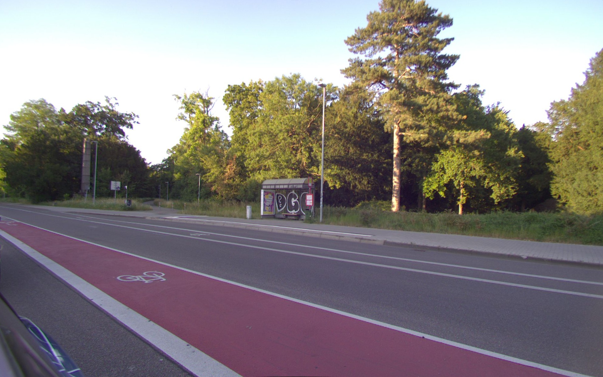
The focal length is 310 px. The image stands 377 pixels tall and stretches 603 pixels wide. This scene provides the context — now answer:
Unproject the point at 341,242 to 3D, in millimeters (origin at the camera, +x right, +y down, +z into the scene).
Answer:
(1783, 2121, 12496)

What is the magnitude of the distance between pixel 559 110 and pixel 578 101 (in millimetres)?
1865

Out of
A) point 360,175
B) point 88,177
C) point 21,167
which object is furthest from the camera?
point 88,177

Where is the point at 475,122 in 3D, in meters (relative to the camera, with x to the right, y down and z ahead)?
(21.90, -7.79, 38.40)

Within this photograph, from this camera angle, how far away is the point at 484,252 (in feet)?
32.0

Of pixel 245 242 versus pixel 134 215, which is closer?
pixel 245 242

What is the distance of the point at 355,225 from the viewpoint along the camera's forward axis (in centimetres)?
1823

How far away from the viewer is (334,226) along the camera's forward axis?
18.7 meters

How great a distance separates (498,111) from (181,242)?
41.2m

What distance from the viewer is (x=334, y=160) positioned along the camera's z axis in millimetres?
43753

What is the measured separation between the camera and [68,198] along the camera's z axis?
188 feet

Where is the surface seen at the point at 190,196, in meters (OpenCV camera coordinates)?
(-17.97, 1.55, 52.97)

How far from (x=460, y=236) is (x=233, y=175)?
2826cm

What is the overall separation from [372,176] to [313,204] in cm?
2652

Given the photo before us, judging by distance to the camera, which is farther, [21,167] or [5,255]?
[21,167]

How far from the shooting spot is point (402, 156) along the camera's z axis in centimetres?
4824

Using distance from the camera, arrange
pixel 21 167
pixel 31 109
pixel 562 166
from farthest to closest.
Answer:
pixel 31 109, pixel 21 167, pixel 562 166

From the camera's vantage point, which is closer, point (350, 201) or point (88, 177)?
point (350, 201)

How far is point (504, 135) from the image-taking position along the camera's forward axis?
36.2 m

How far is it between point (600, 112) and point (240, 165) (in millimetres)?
36901

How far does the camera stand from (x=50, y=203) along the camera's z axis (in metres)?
52.8

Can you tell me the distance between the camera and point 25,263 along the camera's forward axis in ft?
22.6

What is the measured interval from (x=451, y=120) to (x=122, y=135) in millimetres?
60606
